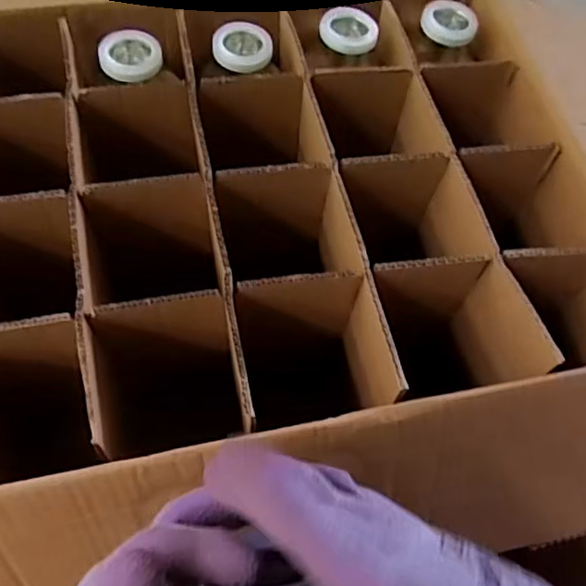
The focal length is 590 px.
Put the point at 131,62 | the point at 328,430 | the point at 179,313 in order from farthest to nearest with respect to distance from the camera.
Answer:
the point at 131,62, the point at 179,313, the point at 328,430

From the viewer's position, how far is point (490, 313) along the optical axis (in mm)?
468

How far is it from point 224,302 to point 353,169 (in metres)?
0.160

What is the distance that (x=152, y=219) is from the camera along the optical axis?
1.570 feet

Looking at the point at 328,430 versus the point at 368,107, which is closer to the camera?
the point at 328,430

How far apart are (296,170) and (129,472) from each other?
10.19 inches

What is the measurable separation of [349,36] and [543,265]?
0.280 m

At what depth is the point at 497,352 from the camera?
47.2 centimetres

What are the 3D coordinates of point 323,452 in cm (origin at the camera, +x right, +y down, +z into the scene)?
(1.9, 10.1, 37.4)

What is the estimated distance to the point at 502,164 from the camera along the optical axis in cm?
57.5

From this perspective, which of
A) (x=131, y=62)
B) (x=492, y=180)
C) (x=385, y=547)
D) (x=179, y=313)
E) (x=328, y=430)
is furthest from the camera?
(x=492, y=180)

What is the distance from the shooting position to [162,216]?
47.6cm

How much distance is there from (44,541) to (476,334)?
14.01 inches

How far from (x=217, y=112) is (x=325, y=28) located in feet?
0.432

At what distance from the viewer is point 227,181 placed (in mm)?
469

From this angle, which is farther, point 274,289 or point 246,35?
point 246,35

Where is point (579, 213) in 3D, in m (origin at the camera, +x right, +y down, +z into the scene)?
(0.241, -0.067, 0.497)

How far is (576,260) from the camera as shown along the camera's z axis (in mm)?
449

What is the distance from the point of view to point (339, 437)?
0.373 m

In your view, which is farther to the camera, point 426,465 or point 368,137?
point 368,137

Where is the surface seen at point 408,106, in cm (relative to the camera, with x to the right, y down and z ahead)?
(11.0, -17.6, 55.8)

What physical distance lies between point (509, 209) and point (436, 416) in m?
0.303

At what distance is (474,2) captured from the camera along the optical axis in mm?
605
